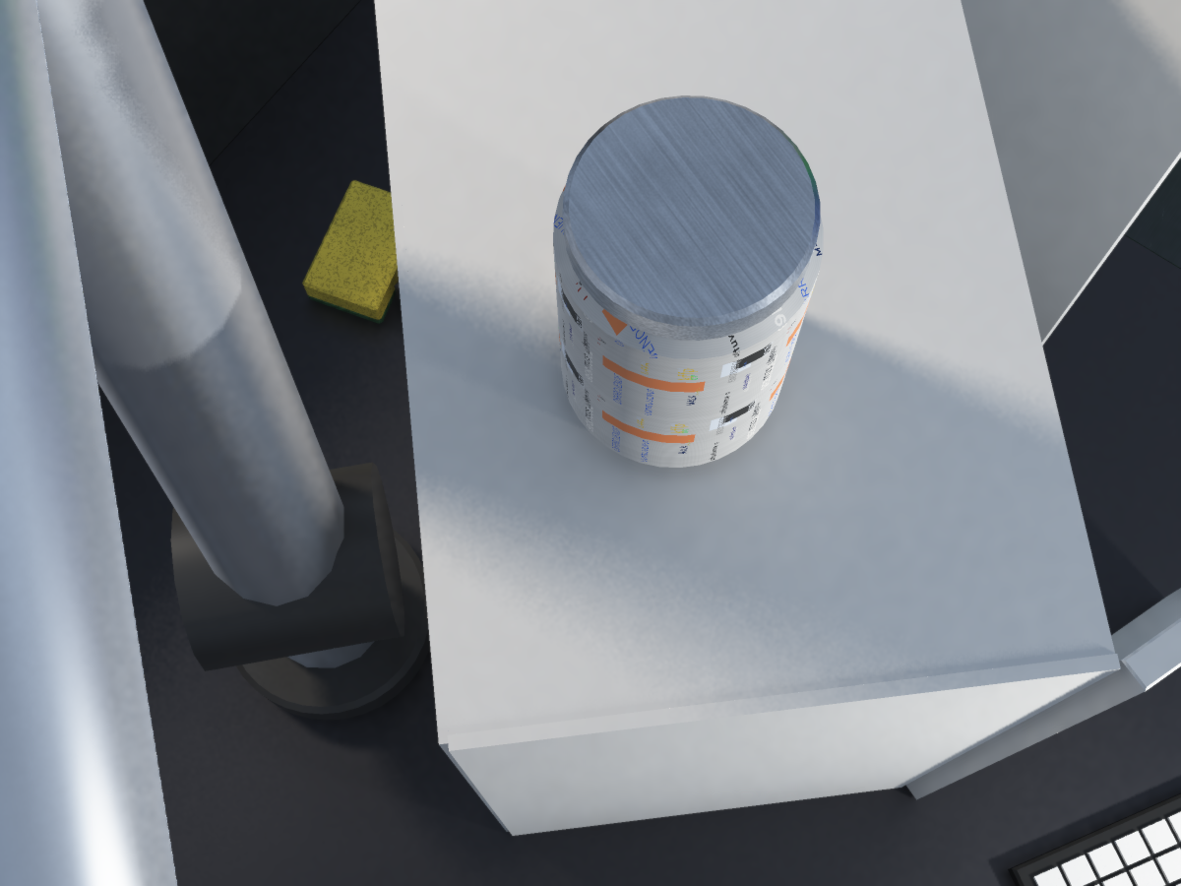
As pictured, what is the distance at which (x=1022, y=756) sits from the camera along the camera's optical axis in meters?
0.965

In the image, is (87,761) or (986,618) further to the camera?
(986,618)

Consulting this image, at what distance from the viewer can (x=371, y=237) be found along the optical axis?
105.9 centimetres

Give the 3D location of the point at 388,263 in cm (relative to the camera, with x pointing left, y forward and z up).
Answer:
(14.3, 105.3, 12.7)

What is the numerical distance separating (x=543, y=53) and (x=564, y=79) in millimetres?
16

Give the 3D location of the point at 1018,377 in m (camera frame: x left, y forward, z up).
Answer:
(-0.171, 0.594, 0.026)

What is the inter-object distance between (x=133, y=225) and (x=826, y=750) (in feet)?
1.282

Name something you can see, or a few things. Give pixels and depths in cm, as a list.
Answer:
- jar (683,277): 45.8 cm

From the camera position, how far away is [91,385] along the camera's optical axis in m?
0.370

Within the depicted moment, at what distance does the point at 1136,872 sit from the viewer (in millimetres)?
925

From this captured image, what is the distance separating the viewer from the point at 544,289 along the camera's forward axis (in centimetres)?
60.8

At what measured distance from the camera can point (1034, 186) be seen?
2.897 ft

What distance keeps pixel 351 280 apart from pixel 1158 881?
66.2 centimetres

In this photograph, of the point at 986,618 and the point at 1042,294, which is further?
the point at 1042,294

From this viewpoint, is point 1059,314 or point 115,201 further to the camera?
point 1059,314

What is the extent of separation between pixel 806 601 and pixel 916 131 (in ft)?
0.692

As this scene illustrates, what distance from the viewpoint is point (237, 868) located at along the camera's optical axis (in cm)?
94.5

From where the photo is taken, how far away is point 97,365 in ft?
2.021
